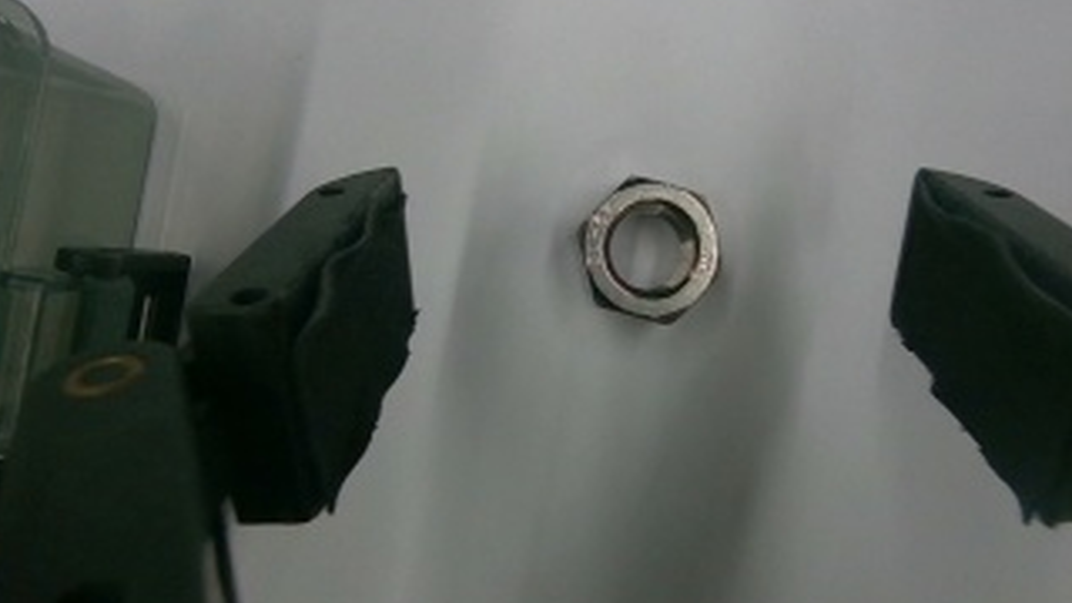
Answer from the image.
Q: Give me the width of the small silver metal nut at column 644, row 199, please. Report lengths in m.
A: I'd put it at 0.02 m.
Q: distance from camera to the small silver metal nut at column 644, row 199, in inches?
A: 4 in, roughly.
